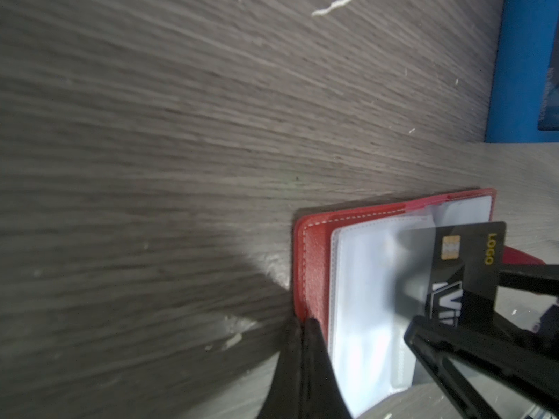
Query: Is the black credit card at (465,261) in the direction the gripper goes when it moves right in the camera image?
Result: yes
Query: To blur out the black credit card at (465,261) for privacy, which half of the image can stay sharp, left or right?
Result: left
